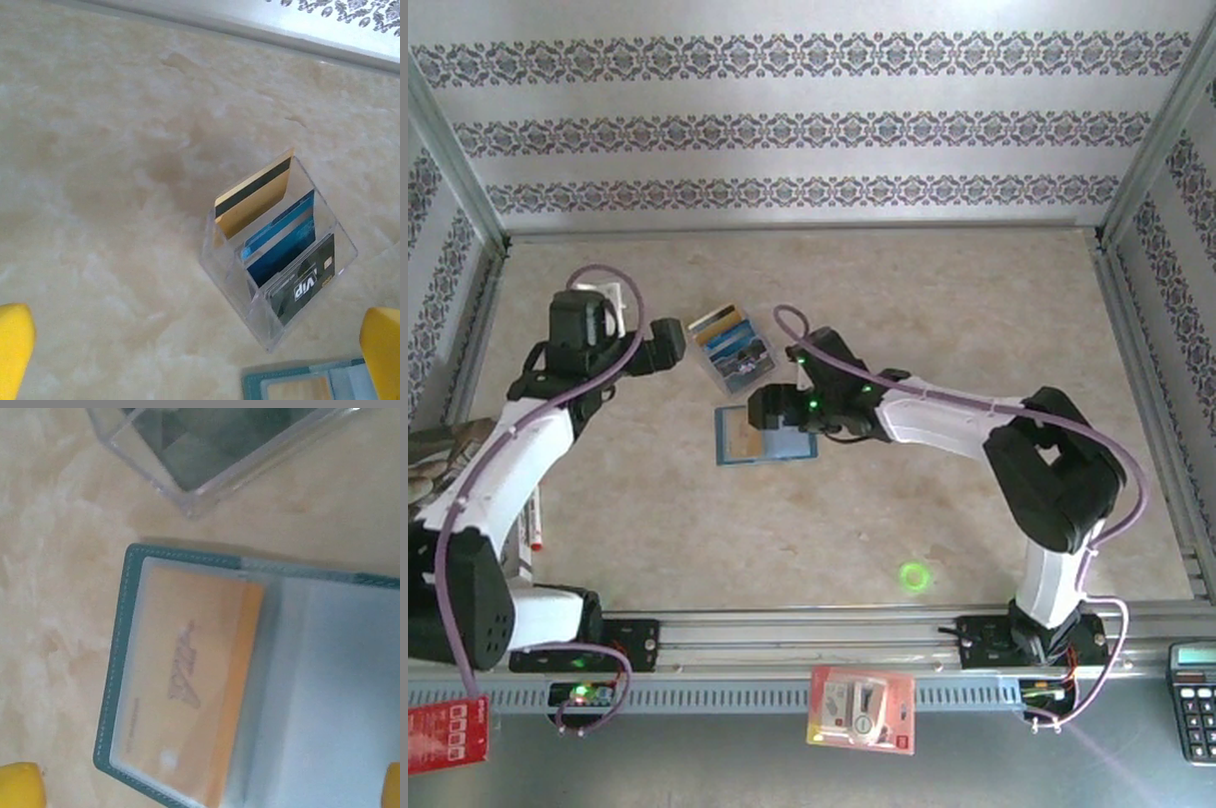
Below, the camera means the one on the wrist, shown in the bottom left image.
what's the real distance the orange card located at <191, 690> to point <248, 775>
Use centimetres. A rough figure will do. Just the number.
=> 4
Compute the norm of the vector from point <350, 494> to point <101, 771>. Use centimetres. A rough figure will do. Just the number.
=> 16
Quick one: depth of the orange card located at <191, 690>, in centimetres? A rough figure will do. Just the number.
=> 16
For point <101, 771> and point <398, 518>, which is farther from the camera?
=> point <101, 771>
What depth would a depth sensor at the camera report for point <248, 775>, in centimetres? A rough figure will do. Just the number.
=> 15
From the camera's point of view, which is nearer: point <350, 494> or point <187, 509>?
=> point <350, 494>
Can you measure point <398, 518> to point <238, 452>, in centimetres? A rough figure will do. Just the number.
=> 6
